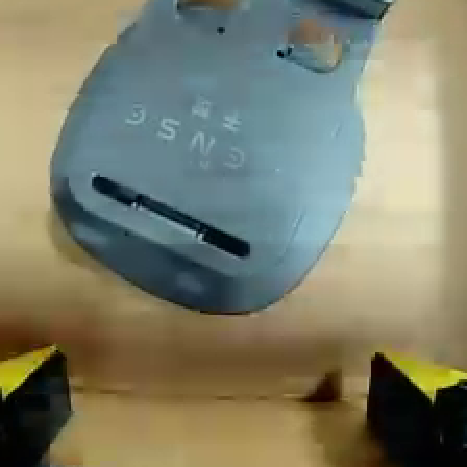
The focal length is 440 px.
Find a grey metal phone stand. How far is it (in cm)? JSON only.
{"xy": [207, 149], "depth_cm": 10.3}
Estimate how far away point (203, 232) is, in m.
0.102
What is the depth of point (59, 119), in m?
0.121
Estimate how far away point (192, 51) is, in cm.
10.2
